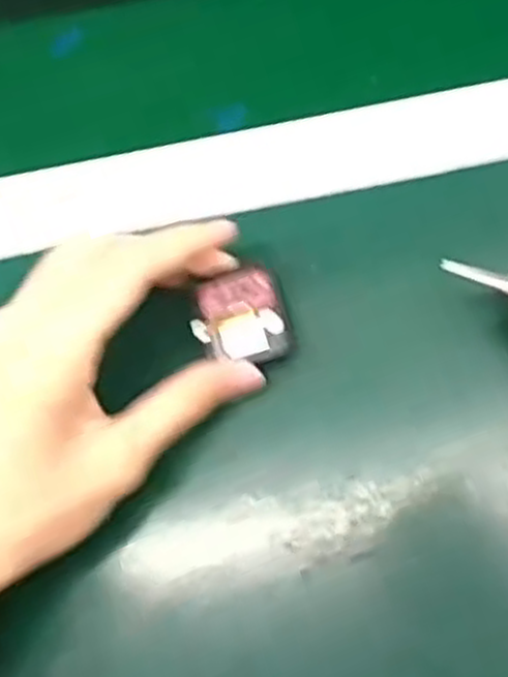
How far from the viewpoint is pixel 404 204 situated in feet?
1.34

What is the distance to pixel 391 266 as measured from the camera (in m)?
0.41

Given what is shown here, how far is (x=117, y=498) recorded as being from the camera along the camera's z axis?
0.34m

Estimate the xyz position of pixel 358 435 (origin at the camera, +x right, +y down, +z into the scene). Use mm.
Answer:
(53, 46, 419)

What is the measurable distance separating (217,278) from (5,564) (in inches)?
5.31

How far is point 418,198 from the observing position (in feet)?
1.34

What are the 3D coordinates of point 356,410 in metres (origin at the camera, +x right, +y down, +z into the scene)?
(0.053, 0.035, 0.419)

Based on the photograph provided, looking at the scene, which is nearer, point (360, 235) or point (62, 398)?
point (62, 398)

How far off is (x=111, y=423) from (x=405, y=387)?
155mm

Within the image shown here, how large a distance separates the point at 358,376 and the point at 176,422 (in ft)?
0.37

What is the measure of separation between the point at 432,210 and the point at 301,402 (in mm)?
118

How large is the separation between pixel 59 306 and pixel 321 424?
0.16 m

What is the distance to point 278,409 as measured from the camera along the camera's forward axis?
0.42 meters

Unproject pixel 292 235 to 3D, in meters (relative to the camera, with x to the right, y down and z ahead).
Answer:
(0.020, -0.052, 0.409)

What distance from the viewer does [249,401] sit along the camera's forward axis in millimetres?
415

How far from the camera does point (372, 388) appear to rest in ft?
1.37

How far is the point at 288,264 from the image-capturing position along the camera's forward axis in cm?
41.1

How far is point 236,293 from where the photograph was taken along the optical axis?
36.8cm
